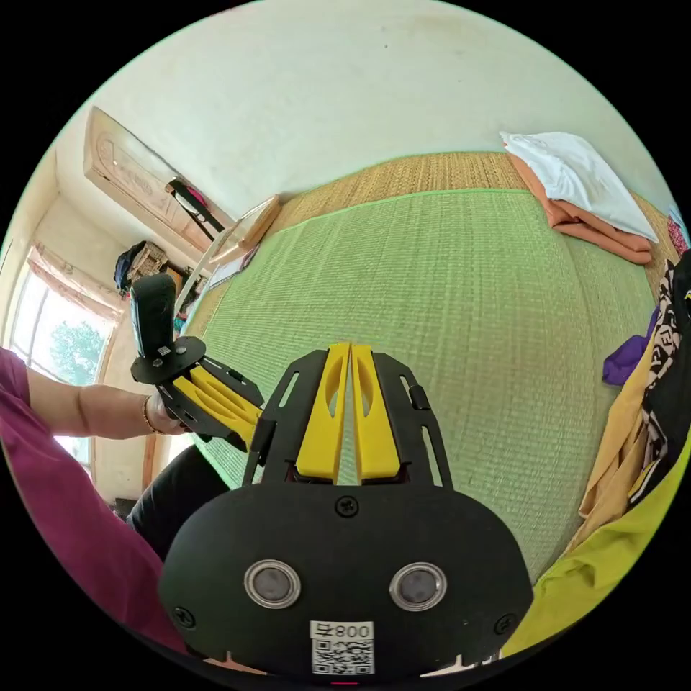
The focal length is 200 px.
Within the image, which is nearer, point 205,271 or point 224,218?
point 224,218

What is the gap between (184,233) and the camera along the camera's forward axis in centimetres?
123.3

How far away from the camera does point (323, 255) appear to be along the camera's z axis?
0.419m

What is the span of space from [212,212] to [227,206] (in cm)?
12.6

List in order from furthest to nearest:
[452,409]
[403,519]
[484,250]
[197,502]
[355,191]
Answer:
1. [355,191]
2. [197,502]
3. [484,250]
4. [452,409]
5. [403,519]

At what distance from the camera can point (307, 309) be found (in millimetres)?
375

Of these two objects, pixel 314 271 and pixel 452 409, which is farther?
pixel 314 271

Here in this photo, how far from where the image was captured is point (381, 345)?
0.271 meters

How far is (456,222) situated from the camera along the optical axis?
11.14 inches

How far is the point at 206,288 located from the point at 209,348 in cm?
47.2

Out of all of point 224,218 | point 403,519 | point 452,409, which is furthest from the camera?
point 224,218

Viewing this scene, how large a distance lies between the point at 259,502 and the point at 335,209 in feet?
2.060

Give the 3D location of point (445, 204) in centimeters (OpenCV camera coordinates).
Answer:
(19.5, -29.5, 30.8)

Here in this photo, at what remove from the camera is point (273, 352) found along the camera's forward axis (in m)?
0.378

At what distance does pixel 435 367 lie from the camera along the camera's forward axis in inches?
8.91

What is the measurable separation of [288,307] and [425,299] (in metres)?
0.275

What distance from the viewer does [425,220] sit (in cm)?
31.7

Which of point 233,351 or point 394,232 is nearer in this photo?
point 394,232

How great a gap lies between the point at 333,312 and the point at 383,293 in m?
0.090

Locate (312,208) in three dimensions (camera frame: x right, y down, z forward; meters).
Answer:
(-0.119, -0.477, 0.563)

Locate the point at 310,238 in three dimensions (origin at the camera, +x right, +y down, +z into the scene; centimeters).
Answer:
(-9.9, -30.0, 47.8)

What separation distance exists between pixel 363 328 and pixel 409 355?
8.3cm

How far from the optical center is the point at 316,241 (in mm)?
457
